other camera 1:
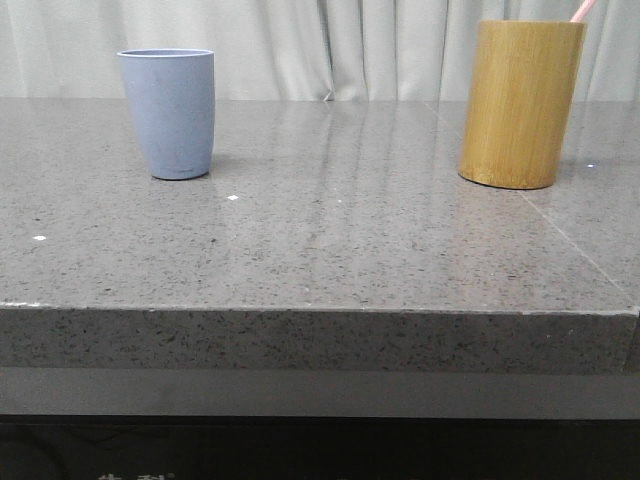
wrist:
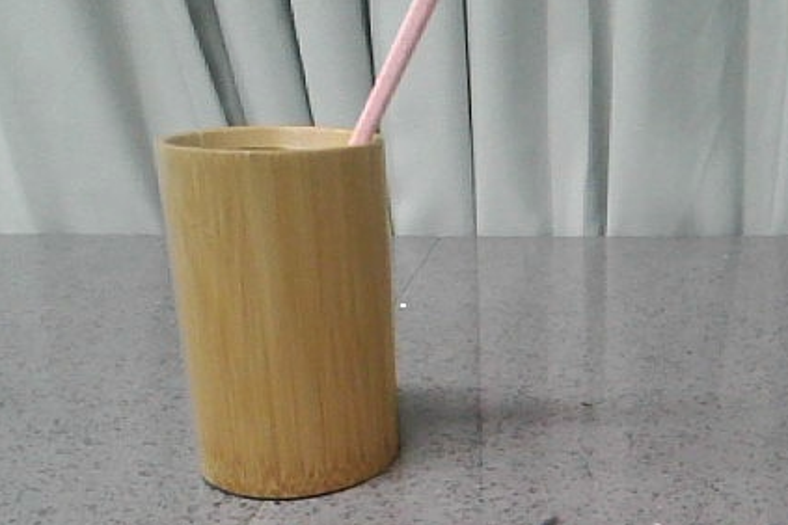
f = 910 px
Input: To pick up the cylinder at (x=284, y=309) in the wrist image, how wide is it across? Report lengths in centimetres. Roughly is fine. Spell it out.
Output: Eight centimetres.
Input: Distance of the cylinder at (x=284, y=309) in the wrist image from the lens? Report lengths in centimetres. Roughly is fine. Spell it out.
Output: Thirty-two centimetres.
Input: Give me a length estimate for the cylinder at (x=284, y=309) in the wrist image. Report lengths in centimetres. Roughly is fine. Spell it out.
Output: Fifteen centimetres.
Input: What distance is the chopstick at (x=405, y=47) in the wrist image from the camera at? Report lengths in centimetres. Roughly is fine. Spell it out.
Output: Thirty-two centimetres.
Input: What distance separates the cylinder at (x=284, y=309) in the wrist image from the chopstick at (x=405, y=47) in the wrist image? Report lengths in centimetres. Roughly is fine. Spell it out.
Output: Ten centimetres.
